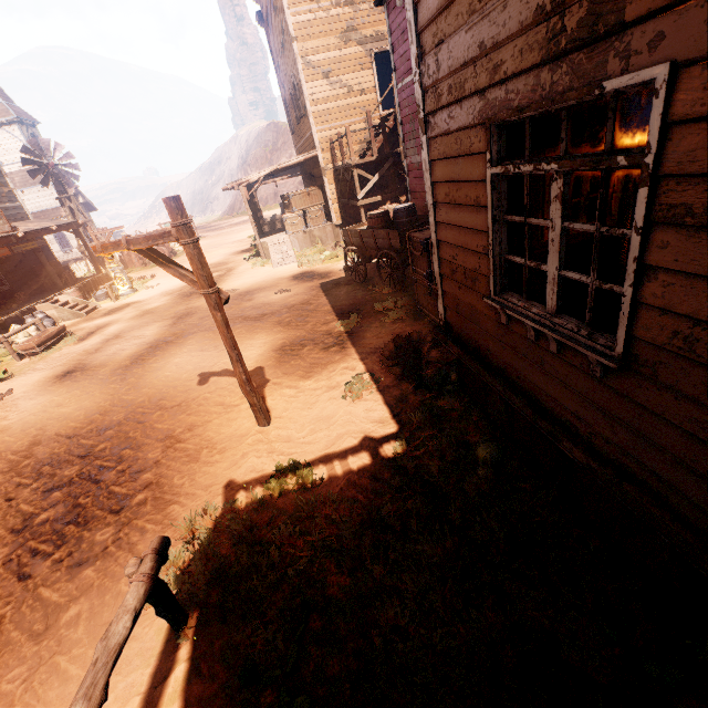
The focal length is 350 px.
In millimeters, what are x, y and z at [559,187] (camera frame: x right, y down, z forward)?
(1352, -1097, 2332)

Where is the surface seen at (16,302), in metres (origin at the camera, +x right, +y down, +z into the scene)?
(-14.99, -2.28, 15.70)

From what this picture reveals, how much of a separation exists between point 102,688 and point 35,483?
15.8 feet

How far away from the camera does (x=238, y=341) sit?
9.05 metres

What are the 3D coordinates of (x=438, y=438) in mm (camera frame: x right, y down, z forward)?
(1088, 1088, 4551)

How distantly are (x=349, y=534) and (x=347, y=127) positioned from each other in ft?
44.2

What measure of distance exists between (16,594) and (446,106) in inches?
265

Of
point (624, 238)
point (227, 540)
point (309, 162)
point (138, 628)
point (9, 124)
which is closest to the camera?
point (624, 238)

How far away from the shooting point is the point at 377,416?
523cm

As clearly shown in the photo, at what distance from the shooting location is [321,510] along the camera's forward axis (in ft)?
12.8

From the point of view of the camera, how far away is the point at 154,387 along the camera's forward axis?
25.3 feet

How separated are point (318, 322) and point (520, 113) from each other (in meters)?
7.00

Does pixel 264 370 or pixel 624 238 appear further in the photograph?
pixel 264 370

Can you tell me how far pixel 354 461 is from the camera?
4.52 meters

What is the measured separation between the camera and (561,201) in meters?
2.35

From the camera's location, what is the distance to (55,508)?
4.97m

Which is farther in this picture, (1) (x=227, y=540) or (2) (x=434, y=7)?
(1) (x=227, y=540)

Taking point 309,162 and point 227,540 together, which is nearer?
point 227,540

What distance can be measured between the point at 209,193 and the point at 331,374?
257 ft

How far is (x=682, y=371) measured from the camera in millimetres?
1861

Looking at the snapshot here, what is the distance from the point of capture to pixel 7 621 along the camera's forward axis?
3617 mm

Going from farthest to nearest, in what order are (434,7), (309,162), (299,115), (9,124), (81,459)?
1. (9,124)
2. (309,162)
3. (299,115)
4. (81,459)
5. (434,7)

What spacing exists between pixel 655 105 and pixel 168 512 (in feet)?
18.3
